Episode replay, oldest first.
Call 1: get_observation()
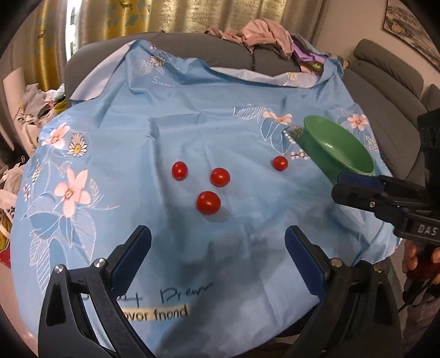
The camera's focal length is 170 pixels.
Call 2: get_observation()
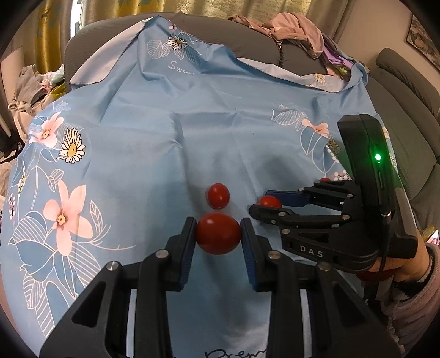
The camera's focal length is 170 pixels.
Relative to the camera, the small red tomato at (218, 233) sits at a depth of 10.4 cm.
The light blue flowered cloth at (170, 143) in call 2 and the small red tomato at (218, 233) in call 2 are 13.1 cm apart.
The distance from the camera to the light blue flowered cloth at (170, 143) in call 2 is 19.2 cm.
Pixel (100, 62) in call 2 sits 29.0 cm from the camera.
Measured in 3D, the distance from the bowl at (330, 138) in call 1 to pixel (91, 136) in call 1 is 57.3 cm.
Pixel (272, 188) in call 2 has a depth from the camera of 22.9 cm.
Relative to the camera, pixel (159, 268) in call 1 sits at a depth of 16.2 cm.
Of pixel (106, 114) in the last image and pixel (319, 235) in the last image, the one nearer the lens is pixel (319, 235) in the last image.
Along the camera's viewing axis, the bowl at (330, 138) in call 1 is 38.3 cm out.
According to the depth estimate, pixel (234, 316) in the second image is 11.8 cm from the camera.
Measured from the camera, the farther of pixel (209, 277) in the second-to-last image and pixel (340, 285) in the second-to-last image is pixel (209, 277) in the second-to-last image.
